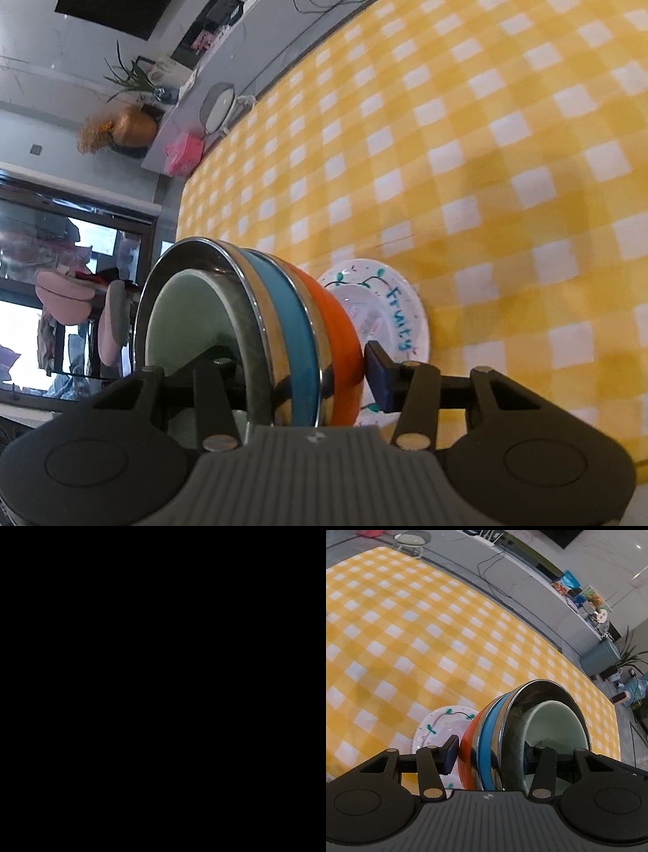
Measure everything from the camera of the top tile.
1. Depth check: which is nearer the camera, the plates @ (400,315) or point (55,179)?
plates @ (400,315)
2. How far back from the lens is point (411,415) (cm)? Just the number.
6.7
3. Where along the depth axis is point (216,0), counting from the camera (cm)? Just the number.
127.8
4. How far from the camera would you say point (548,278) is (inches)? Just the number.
7.0
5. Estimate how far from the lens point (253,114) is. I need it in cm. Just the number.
53.9
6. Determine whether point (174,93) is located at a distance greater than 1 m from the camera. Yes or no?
Yes
